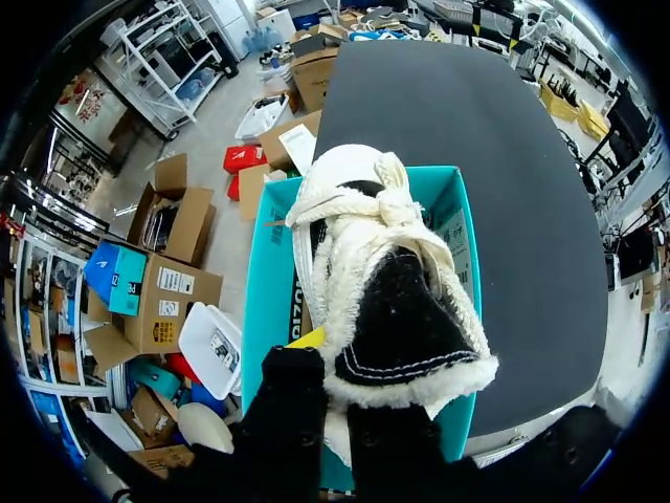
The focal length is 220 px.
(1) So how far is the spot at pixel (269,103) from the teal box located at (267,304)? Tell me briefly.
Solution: Around 62in, point to point.
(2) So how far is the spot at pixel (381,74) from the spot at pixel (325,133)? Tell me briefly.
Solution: Around 11in, point to point.
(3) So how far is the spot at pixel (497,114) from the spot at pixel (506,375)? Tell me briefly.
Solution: Around 22in, point to point.
